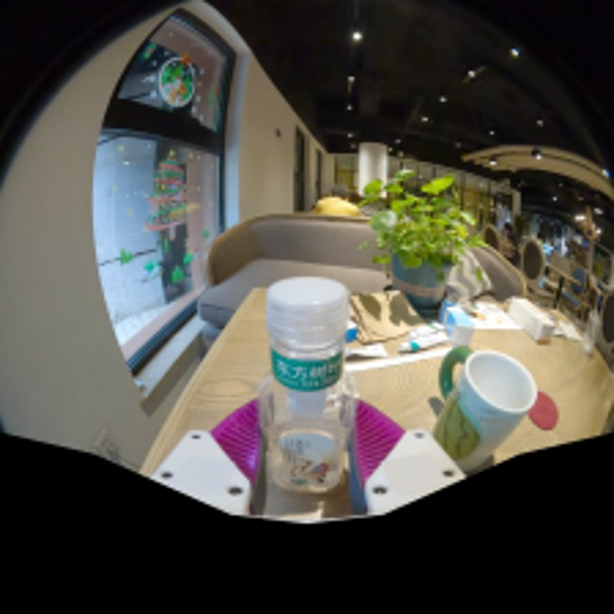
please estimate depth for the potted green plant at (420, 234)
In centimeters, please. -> About 39.3 cm.
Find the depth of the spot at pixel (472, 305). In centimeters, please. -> About 52.0 cm.
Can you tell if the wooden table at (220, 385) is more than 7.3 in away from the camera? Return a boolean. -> True
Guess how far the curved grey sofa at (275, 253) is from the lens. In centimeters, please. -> About 143.3 cm.
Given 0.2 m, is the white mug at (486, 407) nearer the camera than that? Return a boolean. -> True
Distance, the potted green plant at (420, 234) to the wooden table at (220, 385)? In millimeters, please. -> About 409 mm.
